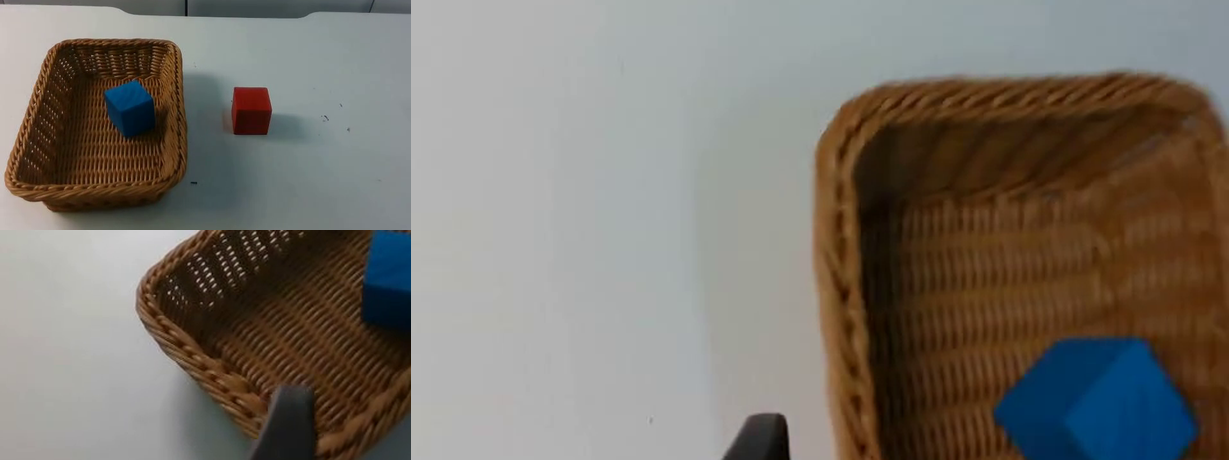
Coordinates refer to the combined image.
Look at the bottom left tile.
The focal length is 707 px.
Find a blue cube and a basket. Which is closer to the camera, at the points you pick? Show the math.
Blue cube: at (403, 281), depth: about 49.1 cm
Basket: at (243, 259), depth: about 55.2 cm
Depths: 49.1 < 55.2
Closer to the camera: blue cube
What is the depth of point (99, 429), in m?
0.504
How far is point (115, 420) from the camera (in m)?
0.507
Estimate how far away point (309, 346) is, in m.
0.523
